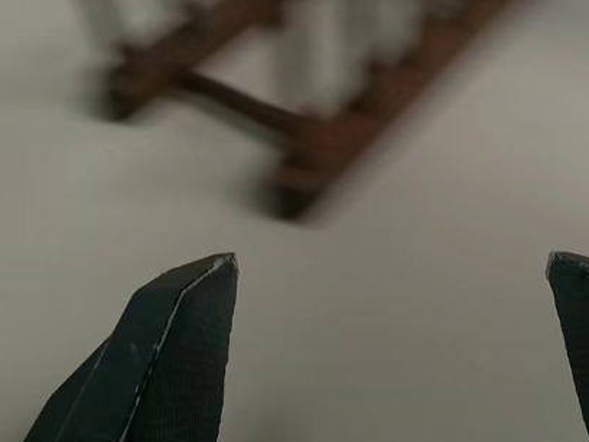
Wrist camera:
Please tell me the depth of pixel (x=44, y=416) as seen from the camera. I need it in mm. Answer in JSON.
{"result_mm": 64}
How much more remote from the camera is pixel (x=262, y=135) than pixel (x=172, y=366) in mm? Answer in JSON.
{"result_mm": 155}
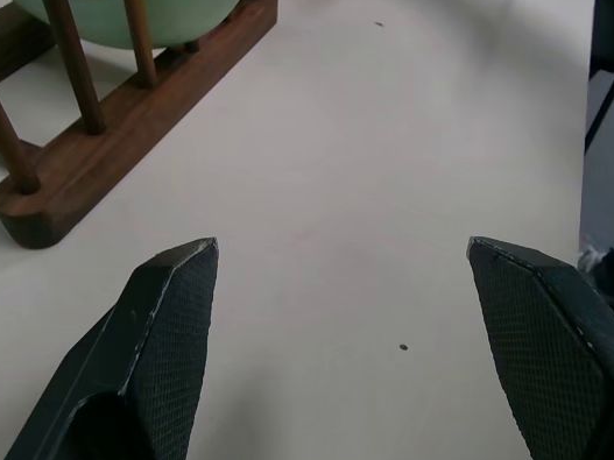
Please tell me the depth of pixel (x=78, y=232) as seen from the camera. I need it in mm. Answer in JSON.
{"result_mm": 171}
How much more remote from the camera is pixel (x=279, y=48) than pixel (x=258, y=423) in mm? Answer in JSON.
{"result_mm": 131}
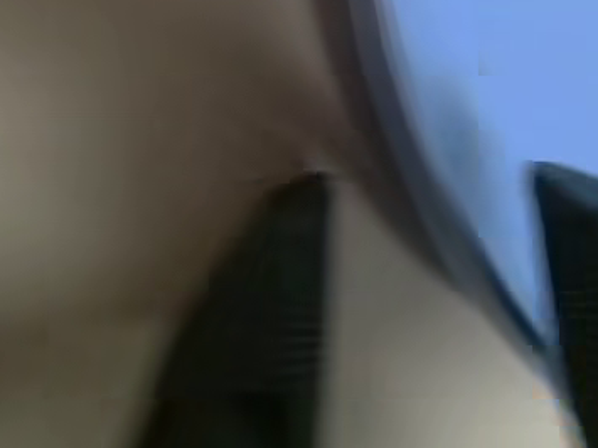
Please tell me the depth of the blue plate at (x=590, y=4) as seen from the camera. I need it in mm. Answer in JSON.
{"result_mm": 138}
